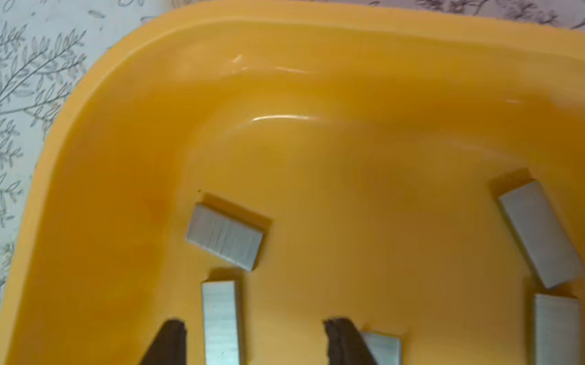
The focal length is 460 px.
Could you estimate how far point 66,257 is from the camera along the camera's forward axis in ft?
0.403

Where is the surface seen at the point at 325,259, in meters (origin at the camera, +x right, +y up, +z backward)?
(0.010, -0.022, -0.164)

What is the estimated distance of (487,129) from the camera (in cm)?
14.8

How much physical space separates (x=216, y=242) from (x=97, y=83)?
0.072 meters

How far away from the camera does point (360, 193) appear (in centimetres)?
16.2

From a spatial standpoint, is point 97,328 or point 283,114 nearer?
point 97,328

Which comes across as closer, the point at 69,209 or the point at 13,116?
the point at 69,209

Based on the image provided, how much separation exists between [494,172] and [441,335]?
0.050 meters

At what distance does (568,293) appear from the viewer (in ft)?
0.500

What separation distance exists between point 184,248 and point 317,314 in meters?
0.050

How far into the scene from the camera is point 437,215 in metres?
0.158

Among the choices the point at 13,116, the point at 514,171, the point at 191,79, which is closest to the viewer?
the point at 191,79

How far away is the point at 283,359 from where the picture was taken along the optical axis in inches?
6.53

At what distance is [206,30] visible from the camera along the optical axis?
0.356 feet

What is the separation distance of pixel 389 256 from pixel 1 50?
180 mm

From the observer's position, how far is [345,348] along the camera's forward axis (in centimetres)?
9.1

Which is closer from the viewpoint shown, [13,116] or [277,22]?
[277,22]

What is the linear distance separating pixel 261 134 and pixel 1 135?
0.116 m

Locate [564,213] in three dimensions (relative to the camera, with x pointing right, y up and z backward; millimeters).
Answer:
(82, -7, -151)

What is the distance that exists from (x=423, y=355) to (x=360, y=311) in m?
0.022

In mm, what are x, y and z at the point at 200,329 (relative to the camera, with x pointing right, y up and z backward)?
(-33, -46, -170)

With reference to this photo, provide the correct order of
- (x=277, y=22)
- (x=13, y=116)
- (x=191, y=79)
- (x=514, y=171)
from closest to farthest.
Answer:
(x=277, y=22) < (x=191, y=79) < (x=514, y=171) < (x=13, y=116)

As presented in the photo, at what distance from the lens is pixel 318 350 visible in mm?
164
